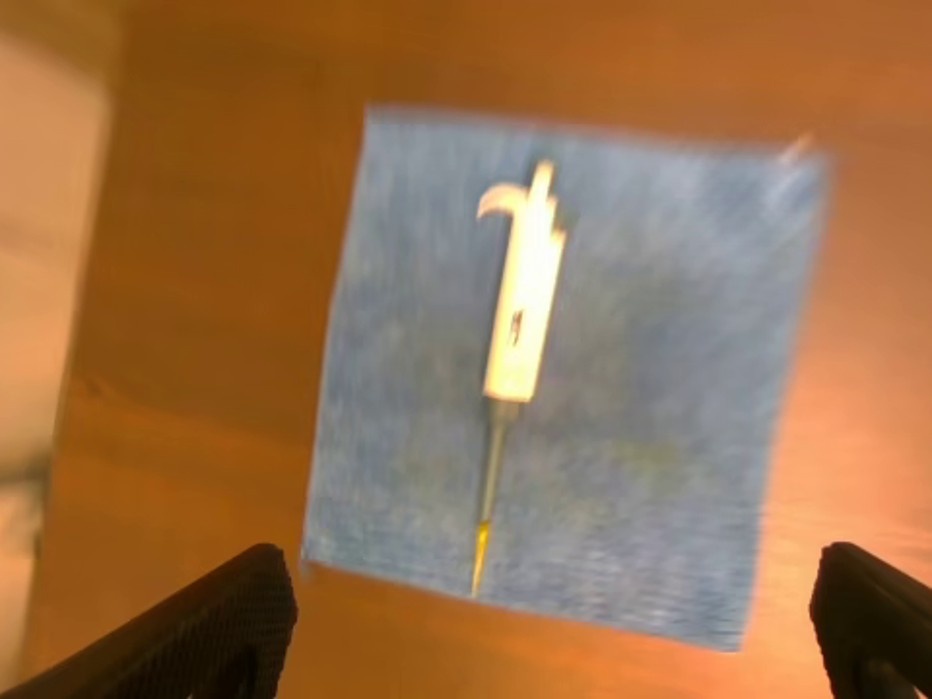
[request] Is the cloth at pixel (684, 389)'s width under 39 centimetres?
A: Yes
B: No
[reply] A: Yes
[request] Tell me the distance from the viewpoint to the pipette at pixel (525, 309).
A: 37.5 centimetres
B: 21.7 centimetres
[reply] A: 37.5 centimetres
